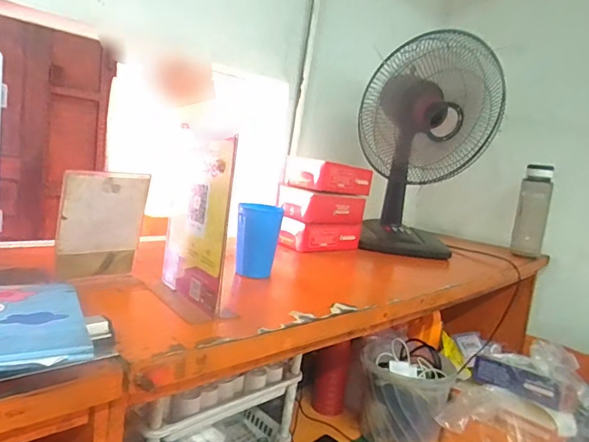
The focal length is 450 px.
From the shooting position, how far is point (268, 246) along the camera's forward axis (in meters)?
0.698

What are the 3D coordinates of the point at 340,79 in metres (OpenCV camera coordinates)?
(0.118, -0.360, 1.131)

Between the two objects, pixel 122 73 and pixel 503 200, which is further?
pixel 122 73

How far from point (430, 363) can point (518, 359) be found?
190mm

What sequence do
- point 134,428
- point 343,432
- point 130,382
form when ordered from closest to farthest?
point 130,382 → point 134,428 → point 343,432

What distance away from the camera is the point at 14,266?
1.935 feet

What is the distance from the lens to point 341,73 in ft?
3.688

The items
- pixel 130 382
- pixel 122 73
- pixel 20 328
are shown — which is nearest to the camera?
pixel 20 328

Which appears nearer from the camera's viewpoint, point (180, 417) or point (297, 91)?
point (180, 417)

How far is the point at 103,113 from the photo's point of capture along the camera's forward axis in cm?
238.0

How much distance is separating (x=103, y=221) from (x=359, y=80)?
2.487 ft

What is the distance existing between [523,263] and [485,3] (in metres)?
0.675

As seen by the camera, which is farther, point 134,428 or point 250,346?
point 134,428

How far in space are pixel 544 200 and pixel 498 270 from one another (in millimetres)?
254

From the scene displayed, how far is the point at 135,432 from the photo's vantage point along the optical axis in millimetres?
660

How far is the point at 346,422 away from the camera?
101.2cm

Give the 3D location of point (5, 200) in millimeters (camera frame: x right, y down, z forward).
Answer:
(-1391, -101, 2143)

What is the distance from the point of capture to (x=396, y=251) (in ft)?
3.712

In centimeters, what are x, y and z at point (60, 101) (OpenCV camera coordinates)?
(-113.7, -58.4, 216.7)

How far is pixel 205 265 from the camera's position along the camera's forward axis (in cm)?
52.6

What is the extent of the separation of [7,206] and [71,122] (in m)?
0.512

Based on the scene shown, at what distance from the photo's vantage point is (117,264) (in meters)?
0.598

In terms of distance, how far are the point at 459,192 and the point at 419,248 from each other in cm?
34.6
